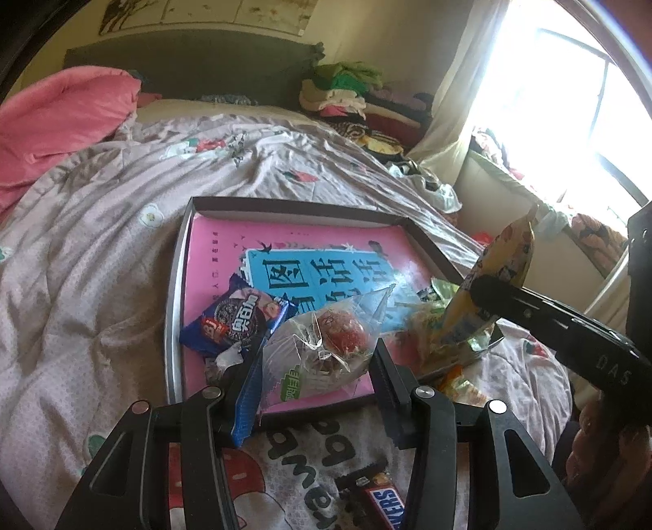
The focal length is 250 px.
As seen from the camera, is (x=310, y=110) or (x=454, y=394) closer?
(x=454, y=394)

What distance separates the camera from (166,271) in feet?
0.589

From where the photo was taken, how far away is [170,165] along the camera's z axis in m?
0.324

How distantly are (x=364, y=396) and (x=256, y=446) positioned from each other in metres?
0.070

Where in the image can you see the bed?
(81, 245)

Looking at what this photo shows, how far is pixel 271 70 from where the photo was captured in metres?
1.366

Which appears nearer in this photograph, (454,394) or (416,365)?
(454,394)

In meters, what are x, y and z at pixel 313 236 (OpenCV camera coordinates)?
(-0.008, -0.050, 0.292)

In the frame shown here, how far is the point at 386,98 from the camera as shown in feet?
4.630

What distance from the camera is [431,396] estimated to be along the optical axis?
0.237ft

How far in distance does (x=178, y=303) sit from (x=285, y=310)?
0.269ft

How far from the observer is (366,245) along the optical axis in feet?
1.025

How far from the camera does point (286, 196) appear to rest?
375 mm

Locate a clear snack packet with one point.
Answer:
(326,347)

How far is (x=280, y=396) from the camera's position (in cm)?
9.7

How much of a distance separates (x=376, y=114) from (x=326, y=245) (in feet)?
5.299

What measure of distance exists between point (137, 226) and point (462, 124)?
1851 millimetres

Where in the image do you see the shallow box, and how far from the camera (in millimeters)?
(293, 206), 291 millimeters

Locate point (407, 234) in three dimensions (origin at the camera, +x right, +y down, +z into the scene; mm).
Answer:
(127, -66, 350)

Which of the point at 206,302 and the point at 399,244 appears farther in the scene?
the point at 399,244
